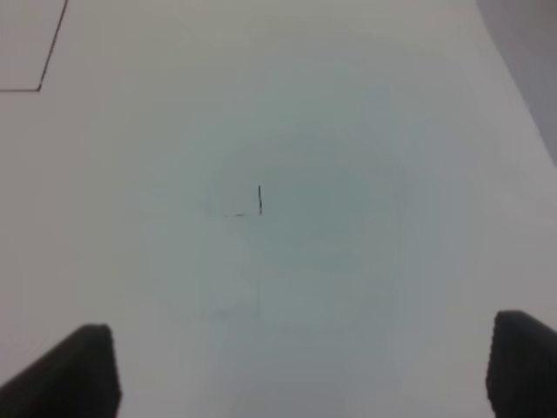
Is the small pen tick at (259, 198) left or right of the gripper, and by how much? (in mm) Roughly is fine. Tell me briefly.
It comes to 10 millimetres left.
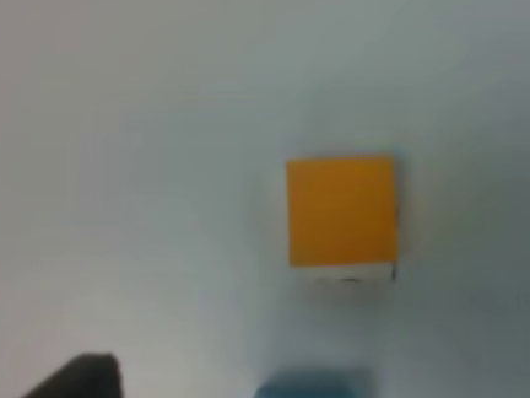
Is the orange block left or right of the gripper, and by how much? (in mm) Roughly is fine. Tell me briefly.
It comes to 4 millimetres left.
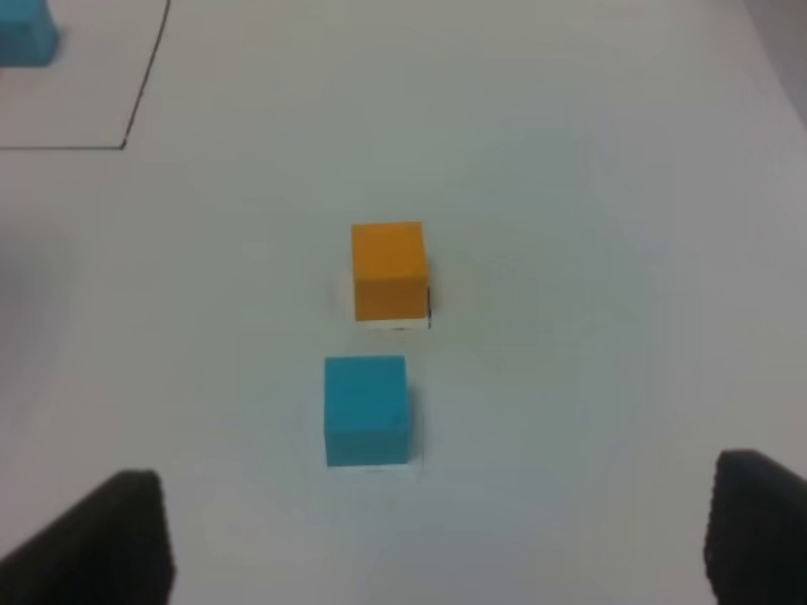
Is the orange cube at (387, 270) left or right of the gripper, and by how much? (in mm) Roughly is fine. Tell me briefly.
It comes to 4 millimetres left.
